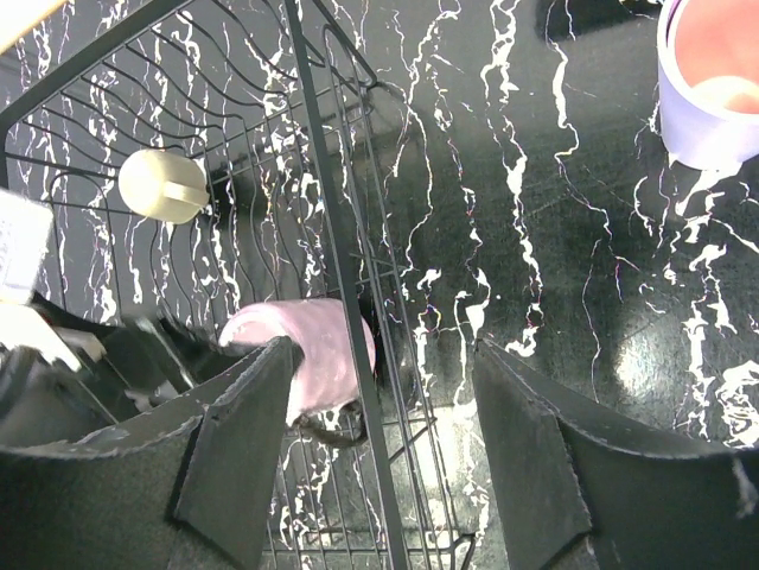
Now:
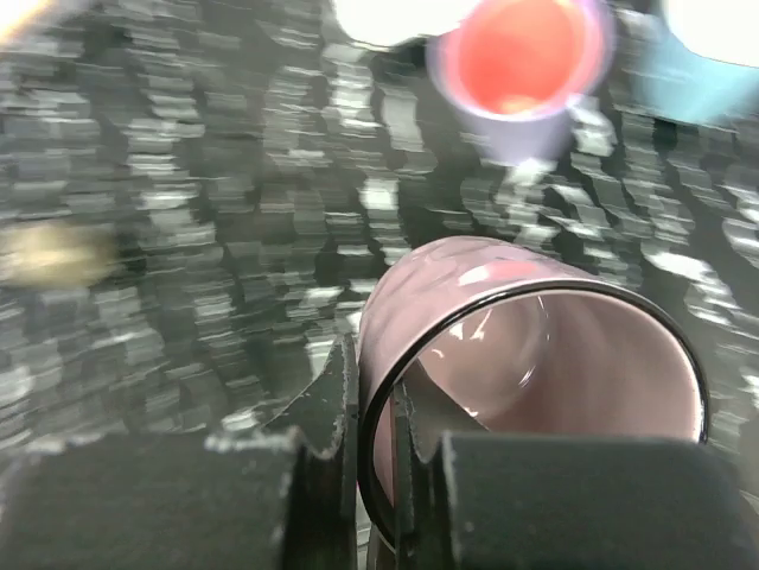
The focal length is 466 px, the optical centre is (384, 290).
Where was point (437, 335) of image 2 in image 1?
moved
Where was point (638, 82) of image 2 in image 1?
out of view
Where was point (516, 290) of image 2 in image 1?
moved
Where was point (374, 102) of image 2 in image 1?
[514, 59]
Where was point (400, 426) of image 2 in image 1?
on the gripper
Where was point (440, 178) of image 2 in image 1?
[581, 164]
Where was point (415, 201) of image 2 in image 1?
[545, 186]
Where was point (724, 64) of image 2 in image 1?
out of view
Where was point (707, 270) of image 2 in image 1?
out of view
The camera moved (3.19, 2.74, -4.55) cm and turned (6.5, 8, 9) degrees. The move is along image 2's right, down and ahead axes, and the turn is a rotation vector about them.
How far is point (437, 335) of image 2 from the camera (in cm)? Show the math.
In image 1: it moved, so can't triangulate
Estimated depth ≈ 10.2 cm
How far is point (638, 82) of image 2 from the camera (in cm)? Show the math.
In image 1: out of view, so can't triangulate
Estimated depth ≈ 35.5 cm
